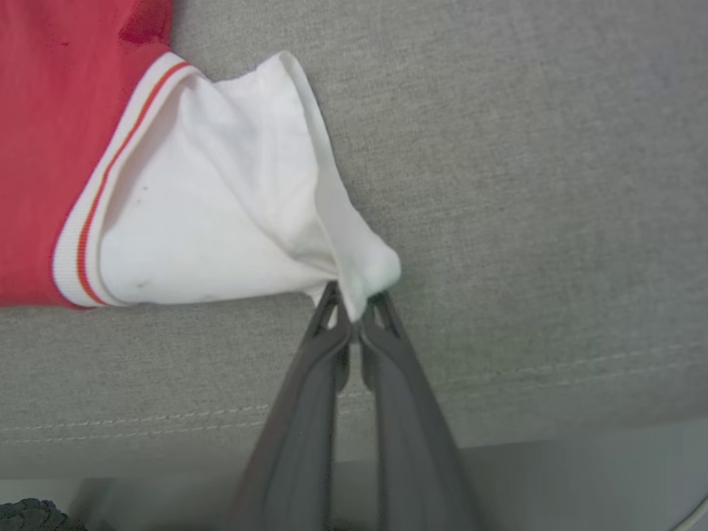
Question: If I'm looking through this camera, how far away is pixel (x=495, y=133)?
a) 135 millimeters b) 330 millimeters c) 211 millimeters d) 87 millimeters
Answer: a

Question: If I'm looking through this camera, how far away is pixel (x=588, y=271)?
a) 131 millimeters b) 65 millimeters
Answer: a

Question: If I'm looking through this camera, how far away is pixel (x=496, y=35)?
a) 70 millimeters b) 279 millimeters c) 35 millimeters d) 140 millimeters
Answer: d

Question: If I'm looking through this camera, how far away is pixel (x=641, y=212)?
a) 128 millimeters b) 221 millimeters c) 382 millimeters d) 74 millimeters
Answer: a

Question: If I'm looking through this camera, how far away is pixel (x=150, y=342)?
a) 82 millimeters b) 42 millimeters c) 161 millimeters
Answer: c

